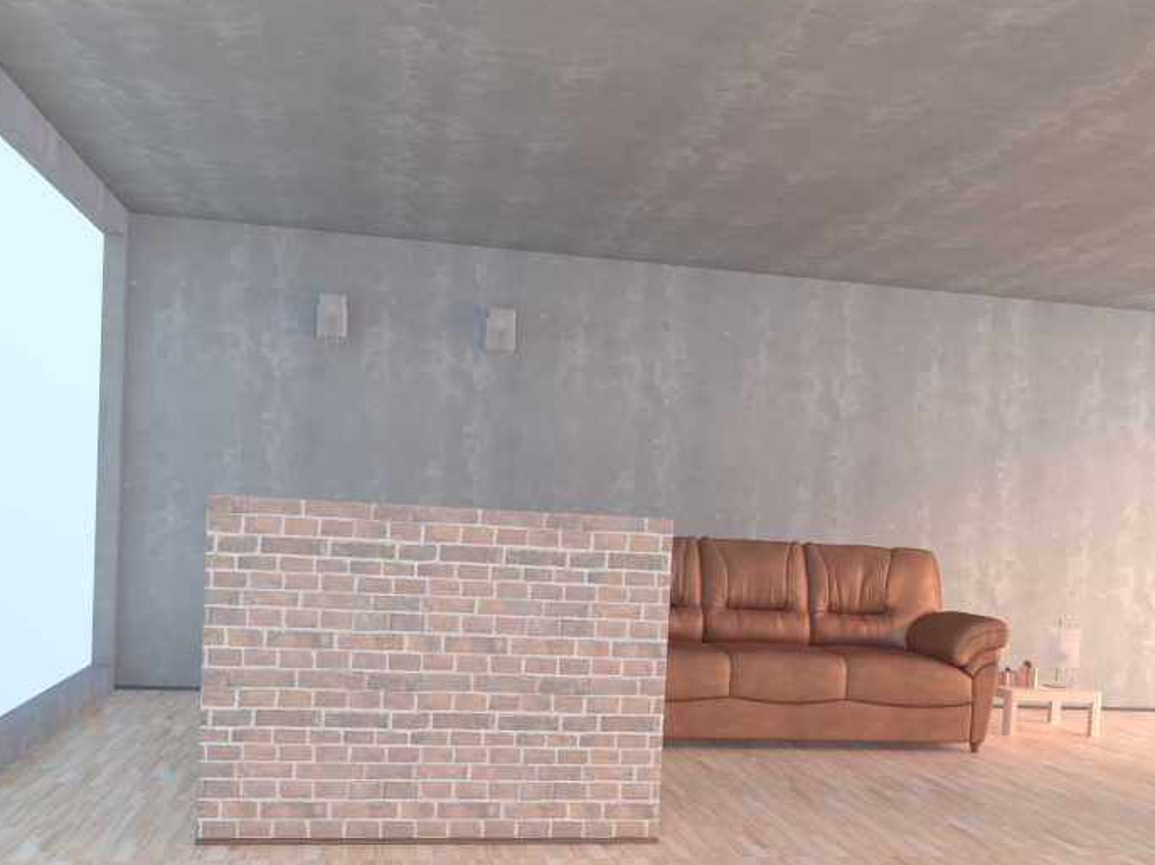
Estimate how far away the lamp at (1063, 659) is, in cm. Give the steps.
Edge pixels: (1065, 624), (1061, 686)
Physical span ≈ 34.5 cm
Apparent span = √((1065 - 1061)² + (686 - 624)²) = 62 px
Focal length ≈ 1490 px
Distance from the camera = focal length × physical span / apparent span = 1490 × 34.5 / 62 = 829.1 cm
